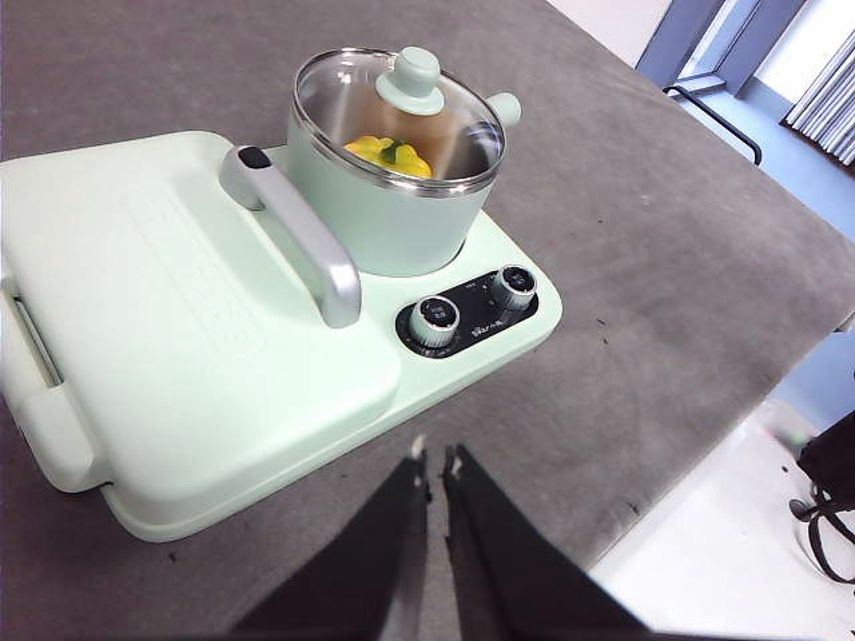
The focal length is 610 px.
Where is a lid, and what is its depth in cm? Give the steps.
Position in the image: (354, 94)
Edges: (294, 93), (503, 138)
Size in pixels = √((503 - 294)² + (138 - 93)²) = 214 px
Physical size ≈ 15.4 cm
Distance from the camera = focal length × physical size / size in pixels = 610 × 15.4 / 214 = 43.9 cm
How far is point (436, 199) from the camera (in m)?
0.403
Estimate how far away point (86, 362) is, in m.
0.310
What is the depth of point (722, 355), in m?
0.605
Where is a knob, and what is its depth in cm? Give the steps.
Position in the image: (434, 319)
Edges: (424, 346), (443, 296)
Size in pixels = √((443 - 424)² + (346 - 296)²) = 53 px
Physical size ≈ 3.9 cm
Distance from the camera = focal length × physical size / size in pixels = 610 × 3.9 / 53 = 44.9 cm
